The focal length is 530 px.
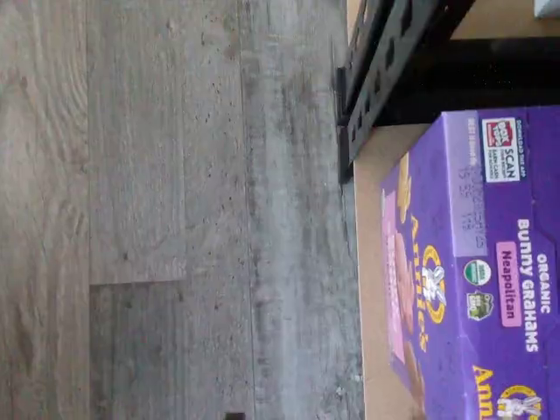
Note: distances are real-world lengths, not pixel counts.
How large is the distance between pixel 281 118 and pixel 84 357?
0.900 ft

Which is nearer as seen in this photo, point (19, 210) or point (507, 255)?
point (507, 255)

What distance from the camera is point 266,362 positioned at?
46.3cm

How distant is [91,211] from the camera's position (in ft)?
1.565

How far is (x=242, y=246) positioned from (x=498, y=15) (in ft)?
0.922

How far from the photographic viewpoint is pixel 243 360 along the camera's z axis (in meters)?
0.463

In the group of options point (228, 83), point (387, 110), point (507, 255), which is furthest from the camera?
point (228, 83)

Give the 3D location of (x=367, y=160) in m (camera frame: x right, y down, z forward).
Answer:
(0.063, -0.046, 0.410)

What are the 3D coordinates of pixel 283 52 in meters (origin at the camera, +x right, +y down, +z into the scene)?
(-0.003, -0.156, 0.494)

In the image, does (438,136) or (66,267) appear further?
(66,267)

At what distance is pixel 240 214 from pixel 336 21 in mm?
203

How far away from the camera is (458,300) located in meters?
0.201

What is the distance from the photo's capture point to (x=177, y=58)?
0.492m

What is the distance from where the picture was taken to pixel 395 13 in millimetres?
235

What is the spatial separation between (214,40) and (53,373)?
0.330m

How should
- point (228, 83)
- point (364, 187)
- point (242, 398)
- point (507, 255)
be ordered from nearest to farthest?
point (507, 255) < point (364, 187) < point (242, 398) < point (228, 83)

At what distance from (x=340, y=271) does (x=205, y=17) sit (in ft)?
0.880

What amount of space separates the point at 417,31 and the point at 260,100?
1.002ft

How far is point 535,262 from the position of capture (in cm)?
19.9

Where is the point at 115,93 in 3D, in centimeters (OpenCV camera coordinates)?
(-15.9, -11.6, 48.8)

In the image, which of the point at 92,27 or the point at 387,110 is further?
the point at 92,27

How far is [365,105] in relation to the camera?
1.079 ft

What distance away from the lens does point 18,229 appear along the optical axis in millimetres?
475
